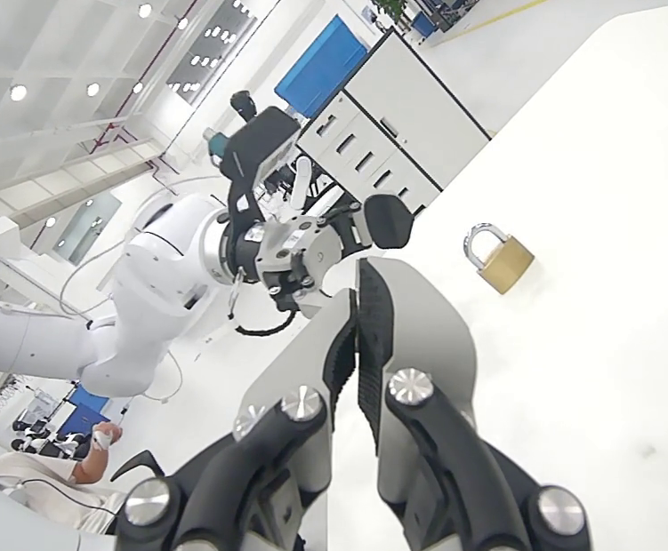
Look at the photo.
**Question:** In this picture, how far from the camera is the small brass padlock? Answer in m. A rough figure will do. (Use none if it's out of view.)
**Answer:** roughly 0.4 metres

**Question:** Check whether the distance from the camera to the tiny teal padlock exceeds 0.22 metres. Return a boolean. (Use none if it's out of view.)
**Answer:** none

